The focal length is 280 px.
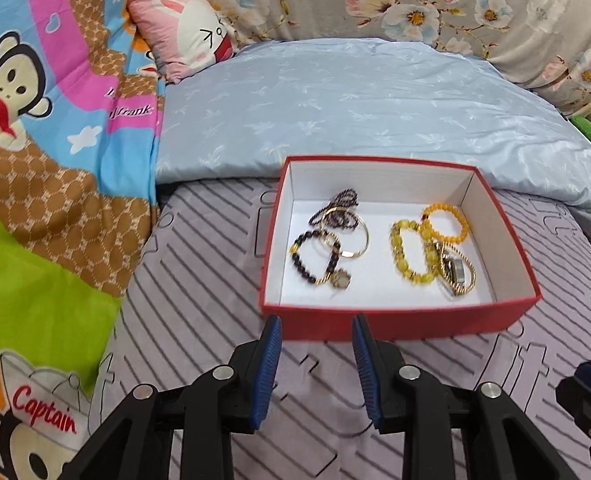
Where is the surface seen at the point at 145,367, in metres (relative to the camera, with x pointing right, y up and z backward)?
(-0.141, -0.115, -0.208)

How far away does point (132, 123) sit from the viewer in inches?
15.41

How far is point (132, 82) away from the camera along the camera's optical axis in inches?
18.68

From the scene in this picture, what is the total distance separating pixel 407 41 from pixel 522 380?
1096mm

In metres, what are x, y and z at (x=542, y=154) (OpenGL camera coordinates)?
(0.483, 0.178, -0.360)

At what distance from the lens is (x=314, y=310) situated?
17.3 centimetres

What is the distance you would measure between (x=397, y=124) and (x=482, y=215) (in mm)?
215

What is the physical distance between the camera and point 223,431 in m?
0.056

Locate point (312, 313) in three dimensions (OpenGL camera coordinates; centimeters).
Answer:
(1.1, -4.8, -17.5)

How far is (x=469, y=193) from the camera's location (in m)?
0.291

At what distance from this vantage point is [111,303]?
0.292m

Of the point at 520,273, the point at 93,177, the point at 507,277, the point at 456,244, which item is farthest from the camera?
the point at 93,177

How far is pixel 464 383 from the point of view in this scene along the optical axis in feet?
0.581

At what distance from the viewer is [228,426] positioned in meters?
0.064

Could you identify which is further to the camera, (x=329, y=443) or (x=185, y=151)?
(x=185, y=151)

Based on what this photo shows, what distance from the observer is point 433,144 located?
13.77 inches

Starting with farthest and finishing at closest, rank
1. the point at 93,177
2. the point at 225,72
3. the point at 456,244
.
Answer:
1. the point at 225,72
2. the point at 93,177
3. the point at 456,244

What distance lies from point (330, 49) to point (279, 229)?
828 mm

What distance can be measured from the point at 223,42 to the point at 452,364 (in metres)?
1.038

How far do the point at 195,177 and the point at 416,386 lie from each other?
0.366 m

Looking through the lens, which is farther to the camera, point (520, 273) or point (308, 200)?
point (308, 200)

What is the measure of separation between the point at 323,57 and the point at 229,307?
2.558 ft

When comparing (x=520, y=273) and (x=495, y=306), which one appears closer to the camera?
(x=495, y=306)
